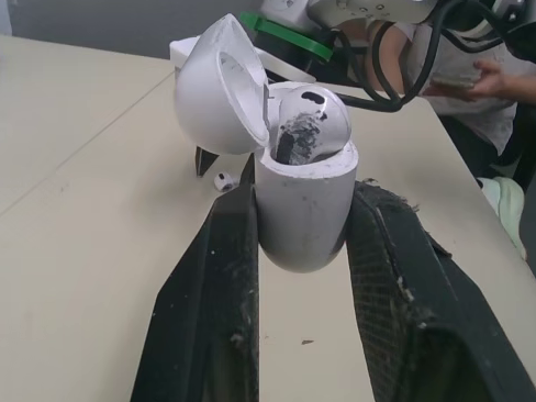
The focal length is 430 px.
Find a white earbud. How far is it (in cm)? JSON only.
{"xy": [314, 119], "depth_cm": 8.0}
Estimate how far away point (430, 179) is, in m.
0.396
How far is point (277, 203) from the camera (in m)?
0.081
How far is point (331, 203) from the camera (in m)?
0.080
